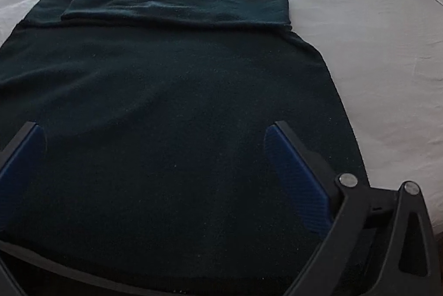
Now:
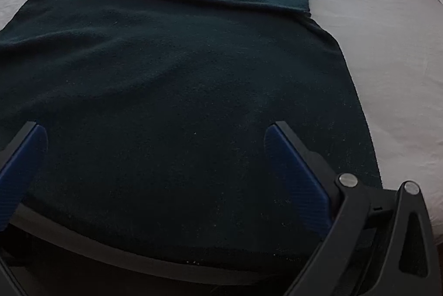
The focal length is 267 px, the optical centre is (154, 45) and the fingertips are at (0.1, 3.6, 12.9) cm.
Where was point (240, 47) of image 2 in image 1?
[219, 71]
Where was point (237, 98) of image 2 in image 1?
[218, 126]
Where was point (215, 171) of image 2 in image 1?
[198, 203]
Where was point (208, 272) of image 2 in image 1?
out of view
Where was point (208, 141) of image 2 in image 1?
[190, 174]
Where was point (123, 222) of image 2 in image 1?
[111, 257]
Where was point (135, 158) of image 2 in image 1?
[119, 195]
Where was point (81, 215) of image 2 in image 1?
[71, 253]
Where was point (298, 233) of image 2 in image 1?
[285, 257]
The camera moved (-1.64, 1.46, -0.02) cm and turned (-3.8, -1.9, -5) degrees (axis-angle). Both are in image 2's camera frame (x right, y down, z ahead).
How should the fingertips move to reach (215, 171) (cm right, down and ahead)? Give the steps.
Same point in image 1: (198, 203)
Lens distortion: too large to triangulate
Depth ≈ 17.6 cm
Right of the camera ≈ 4.5 cm
Down from the camera ≈ 9.2 cm
Offset = (right, down, depth) - fingertips = (4.5, 9.2, 17.6) - (0.1, 3.6, 12.9) = (4.4, 5.6, 4.7) cm
Between the fingers? no
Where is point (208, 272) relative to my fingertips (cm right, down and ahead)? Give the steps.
Same point in image 1: out of view, so can't triangulate
Depth ≈ 12.7 cm
Right of the camera ≈ 3.6 cm
Down from the camera ≈ 15.1 cm
Offset = (right, down, depth) - fingertips = (3.6, 15.1, 12.7) - (0.1, 3.6, 12.9) = (3.5, 11.5, -0.2) cm
Between the fingers? no
